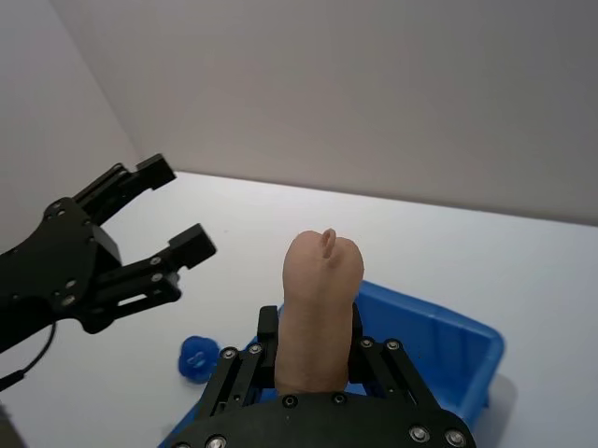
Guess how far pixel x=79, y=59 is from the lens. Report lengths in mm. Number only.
742
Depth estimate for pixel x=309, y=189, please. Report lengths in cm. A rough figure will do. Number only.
62
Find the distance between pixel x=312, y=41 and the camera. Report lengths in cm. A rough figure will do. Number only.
47
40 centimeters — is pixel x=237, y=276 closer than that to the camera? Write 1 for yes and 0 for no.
0
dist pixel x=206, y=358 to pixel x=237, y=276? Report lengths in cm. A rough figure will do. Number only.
15
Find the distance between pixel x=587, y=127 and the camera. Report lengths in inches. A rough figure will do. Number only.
14
